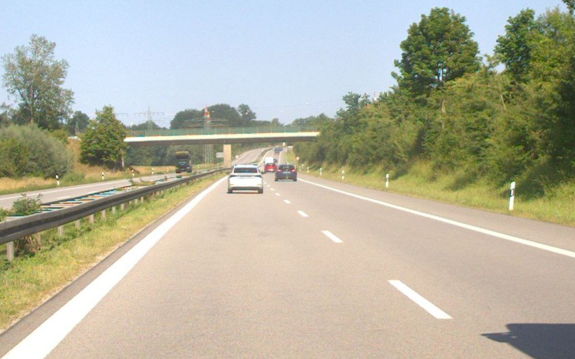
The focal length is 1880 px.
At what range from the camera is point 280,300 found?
2013cm

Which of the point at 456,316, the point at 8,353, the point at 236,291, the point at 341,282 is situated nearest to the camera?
the point at 8,353

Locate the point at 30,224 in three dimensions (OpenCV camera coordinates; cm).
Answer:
(-357, 62, 2605)

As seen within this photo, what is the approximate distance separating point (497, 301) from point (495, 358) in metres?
5.97

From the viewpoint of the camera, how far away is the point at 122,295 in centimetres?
2076

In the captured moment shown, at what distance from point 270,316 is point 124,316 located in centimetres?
144

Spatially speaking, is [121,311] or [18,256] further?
[18,256]

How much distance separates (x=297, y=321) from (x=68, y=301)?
10.4 feet

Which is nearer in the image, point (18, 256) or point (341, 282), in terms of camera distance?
point (341, 282)

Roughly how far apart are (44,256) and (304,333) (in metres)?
10.5

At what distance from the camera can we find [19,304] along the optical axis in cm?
1912

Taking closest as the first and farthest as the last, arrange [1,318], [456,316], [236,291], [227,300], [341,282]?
1. [1,318]
2. [456,316]
3. [227,300]
4. [236,291]
5. [341,282]

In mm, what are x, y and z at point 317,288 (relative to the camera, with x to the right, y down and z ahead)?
(360, 1281, 22230)

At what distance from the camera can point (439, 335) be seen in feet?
54.3

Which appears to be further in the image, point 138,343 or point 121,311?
point 121,311

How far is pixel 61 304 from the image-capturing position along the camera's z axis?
1964cm

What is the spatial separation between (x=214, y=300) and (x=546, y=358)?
6125mm

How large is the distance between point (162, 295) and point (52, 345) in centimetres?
572

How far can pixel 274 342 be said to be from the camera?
51.1 ft

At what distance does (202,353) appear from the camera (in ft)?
48.6

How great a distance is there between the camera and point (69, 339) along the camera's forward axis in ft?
51.9

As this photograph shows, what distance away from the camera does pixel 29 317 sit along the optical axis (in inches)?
710

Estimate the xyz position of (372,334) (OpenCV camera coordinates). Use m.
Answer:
(0.74, 1.36, 16.57)
